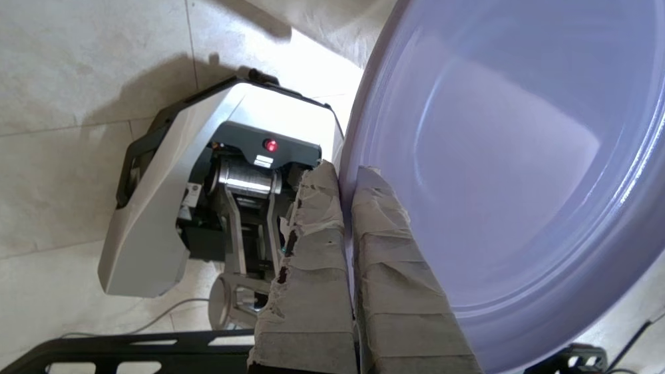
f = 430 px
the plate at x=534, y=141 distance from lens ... 18.6 centimeters
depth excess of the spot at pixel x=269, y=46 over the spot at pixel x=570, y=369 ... 49.1 centimeters
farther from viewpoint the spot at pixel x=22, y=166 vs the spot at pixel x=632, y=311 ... the spot at pixel x=632, y=311
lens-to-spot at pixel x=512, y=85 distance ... 17.1 centimeters
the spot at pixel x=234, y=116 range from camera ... 92.9 centimeters
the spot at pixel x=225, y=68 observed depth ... 111.5 centimeters
